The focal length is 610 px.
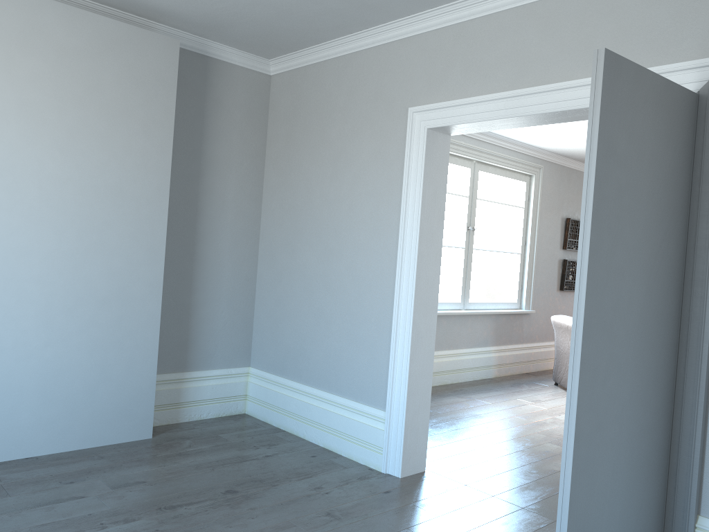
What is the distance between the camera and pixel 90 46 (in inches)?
142

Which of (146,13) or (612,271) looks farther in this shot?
(146,13)

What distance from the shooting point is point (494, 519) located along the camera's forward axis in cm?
314

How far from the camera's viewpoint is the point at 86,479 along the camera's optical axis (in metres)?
3.27

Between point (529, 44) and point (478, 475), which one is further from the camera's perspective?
point (478, 475)

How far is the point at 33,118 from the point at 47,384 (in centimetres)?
152

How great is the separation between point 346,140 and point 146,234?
4.74ft

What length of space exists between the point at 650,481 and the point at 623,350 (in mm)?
614

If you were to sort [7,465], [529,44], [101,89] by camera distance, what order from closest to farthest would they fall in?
[529,44] < [7,465] < [101,89]

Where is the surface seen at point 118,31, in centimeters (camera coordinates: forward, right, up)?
(372, -143, 140)

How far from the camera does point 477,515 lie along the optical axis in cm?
317

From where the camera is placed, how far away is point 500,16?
3279 millimetres

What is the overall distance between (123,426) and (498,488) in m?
2.34

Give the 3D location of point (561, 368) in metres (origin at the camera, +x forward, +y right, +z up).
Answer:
(6.70, 2.26, -1.16)

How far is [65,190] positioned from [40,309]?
0.70 metres

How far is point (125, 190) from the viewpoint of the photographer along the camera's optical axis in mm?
3810

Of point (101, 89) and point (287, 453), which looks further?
point (287, 453)

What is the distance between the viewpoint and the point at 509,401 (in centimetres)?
591

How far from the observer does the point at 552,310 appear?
801 cm

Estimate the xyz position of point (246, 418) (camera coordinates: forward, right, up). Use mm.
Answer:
(4661, -823, -1184)

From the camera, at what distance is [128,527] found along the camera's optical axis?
9.05 ft

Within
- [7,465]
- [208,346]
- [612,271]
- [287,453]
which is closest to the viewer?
[612,271]

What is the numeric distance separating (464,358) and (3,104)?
4.97 meters
